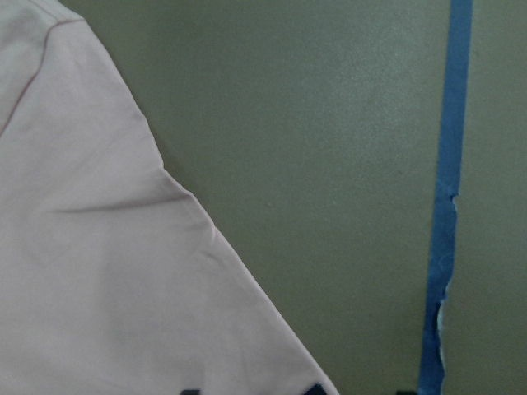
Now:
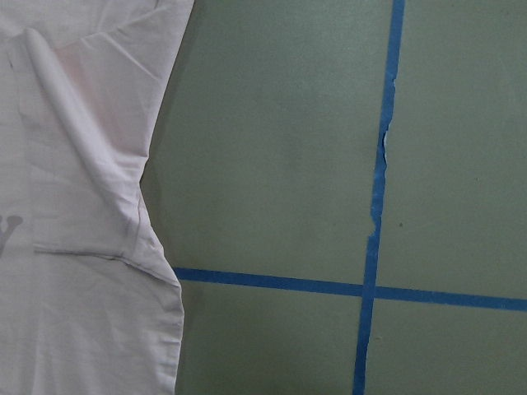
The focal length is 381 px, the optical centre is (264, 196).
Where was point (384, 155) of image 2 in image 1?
[437, 347]
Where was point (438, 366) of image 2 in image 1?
out of view
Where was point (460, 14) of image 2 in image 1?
out of view
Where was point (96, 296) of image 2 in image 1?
out of view
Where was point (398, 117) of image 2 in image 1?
[466, 272]
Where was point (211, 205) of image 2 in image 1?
out of view
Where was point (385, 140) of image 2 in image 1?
[441, 319]
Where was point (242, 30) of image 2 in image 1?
[178, 108]
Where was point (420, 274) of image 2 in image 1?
out of view
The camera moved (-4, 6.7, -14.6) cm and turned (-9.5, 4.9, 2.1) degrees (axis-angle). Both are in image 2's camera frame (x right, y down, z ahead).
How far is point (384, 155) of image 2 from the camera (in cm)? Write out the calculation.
Match in image 1: (437, 347)
Lens distortion: small
Without the rotation = (437, 347) rotated by (9.5, -4.9, -2.1) degrees = (396, 269)
Shift in y = 269 - 155 = 114 px
Pixels from centre = 269 - 196 = 73 px
Depth = (focal length * move down - pixels from centre * move ahead) / shift = (381 * 6.7 - 73 * (-14.6)) / 114 = (2552.7 - (-1065.8)) / 114 = 3618.5 / 114 = 31.7 cm
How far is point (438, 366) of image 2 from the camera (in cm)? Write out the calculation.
Match in image 1: out of view, so can't triangulate
Depth ≈ 31.3 cm
